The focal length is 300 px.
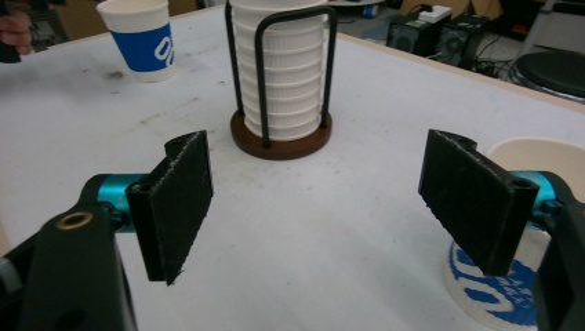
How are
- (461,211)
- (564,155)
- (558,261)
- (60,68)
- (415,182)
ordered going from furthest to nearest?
1. (60,68)
2. (415,182)
3. (564,155)
4. (461,211)
5. (558,261)

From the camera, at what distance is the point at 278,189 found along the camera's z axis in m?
0.256

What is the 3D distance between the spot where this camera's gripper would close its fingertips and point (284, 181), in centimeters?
15.2

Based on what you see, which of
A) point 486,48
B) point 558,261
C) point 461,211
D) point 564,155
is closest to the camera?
point 558,261

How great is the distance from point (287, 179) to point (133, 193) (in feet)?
0.651

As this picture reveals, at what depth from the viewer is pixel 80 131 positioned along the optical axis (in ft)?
1.049

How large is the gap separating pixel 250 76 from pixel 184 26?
41.1 cm

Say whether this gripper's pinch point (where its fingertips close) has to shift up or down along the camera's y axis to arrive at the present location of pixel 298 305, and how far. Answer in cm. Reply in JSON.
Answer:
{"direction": "down", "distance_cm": 7.8}

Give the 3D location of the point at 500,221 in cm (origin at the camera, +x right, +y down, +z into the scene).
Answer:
(5.1, 1.4, 7.3)

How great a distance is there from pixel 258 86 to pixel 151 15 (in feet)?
0.682

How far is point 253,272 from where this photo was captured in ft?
0.656

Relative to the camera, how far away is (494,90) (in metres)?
0.386

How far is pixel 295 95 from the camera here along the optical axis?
0.847 feet

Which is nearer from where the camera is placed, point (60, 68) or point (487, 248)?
point (487, 248)

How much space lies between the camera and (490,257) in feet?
0.253

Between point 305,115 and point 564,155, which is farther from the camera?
point 305,115

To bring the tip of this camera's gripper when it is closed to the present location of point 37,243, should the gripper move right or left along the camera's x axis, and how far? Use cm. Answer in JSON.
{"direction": "left", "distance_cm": 6.0}

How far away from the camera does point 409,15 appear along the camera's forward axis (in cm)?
157.9

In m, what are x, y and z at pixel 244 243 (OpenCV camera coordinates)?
(-0.034, 0.056, 0.217)

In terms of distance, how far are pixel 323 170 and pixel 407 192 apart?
7.4cm

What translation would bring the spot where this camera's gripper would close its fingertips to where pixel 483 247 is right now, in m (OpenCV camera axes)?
(0.042, 0.014, -0.033)

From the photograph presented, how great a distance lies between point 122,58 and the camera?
464 millimetres

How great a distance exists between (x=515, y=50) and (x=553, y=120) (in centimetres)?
240.6

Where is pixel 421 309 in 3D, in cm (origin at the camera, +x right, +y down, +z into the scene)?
(7.9, 8.8, 18.2)

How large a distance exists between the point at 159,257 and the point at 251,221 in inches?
6.26

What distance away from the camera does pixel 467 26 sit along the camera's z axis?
59.67 inches

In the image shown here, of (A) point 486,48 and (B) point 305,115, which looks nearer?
(B) point 305,115
